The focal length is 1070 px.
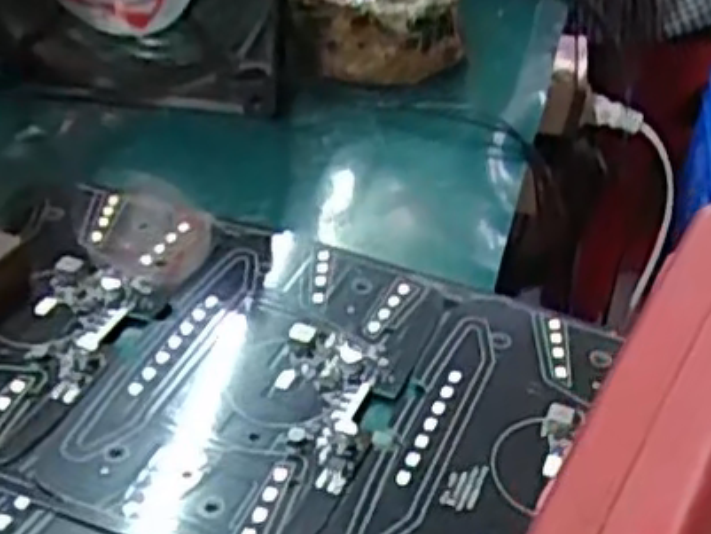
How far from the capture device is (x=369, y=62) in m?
0.467

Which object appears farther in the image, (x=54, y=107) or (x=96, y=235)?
(x=54, y=107)

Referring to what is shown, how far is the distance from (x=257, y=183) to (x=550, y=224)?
0.952 feet

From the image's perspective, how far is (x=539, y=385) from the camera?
1.034 feet

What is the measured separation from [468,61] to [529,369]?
0.218m

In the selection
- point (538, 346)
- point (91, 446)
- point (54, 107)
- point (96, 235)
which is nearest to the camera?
point (91, 446)

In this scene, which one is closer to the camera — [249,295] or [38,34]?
[249,295]

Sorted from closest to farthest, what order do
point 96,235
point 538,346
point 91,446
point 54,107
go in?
point 91,446 < point 538,346 < point 96,235 < point 54,107

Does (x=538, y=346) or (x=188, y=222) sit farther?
(x=188, y=222)

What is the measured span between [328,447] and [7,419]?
0.284 ft

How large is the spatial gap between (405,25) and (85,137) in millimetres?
142

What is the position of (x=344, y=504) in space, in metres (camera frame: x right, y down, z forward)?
(-0.003, 0.061, 0.273)

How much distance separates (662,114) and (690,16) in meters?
0.132

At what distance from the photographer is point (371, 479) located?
28.1 cm

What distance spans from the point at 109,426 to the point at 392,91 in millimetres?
227

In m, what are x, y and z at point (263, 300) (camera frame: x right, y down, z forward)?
(-0.029, 0.011, 0.340)

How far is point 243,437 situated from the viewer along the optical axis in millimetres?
289

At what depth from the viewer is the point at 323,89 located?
456 mm

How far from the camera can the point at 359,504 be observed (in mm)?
273

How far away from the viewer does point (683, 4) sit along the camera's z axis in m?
1.301

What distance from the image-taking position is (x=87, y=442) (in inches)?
11.16

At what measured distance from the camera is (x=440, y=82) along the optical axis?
1.590 feet

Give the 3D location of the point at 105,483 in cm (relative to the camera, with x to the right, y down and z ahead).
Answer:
(-6.4, 5.6, 27.4)
